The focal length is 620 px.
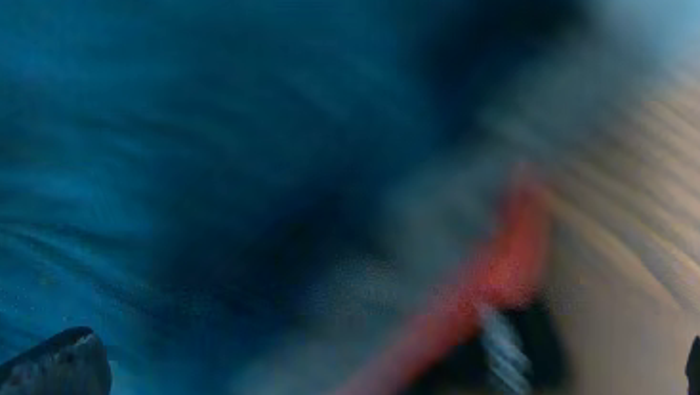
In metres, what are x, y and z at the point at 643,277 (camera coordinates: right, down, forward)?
(0.118, 0.032, 0.242)

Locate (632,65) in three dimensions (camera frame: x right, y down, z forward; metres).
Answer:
(0.126, -0.058, 0.262)

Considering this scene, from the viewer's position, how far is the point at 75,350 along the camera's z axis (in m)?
0.09

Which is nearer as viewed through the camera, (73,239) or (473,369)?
(473,369)

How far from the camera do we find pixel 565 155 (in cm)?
25.2

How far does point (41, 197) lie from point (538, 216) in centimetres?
19.5

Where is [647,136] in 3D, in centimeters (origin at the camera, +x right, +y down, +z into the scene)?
(12.8, -2.6, 25.5)

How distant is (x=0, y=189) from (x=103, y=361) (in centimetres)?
17.9

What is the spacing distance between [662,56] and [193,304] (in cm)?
22.4

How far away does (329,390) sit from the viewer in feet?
0.67

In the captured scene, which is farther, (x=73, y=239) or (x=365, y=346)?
(x=73, y=239)

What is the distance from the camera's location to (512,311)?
224 millimetres

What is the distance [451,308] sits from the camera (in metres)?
0.20

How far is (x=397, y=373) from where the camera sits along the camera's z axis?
0.675 ft

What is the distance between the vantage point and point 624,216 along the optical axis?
247 mm

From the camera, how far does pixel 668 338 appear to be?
0.24m

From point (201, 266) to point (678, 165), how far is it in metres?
0.20

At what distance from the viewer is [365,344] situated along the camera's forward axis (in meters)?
0.20

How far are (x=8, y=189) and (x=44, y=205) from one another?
0.02 metres

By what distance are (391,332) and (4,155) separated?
0.549 feet

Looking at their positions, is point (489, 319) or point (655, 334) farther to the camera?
point (655, 334)
